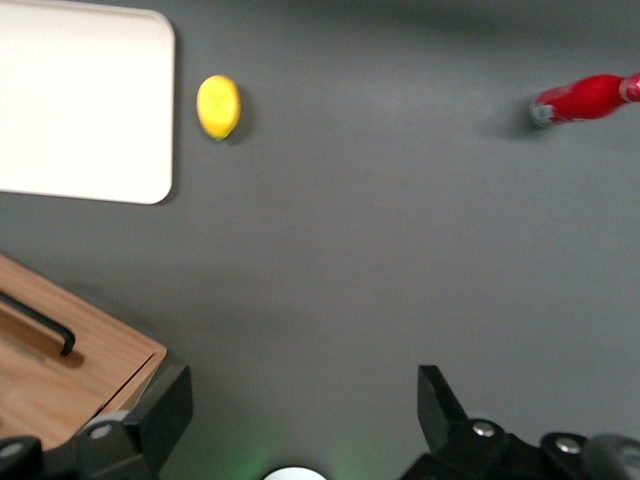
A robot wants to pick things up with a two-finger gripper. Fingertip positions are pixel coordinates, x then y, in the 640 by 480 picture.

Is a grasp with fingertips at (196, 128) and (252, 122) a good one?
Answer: Yes

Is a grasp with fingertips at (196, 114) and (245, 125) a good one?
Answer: Yes

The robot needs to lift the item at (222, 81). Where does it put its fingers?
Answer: [[192, 103], [251, 113]]

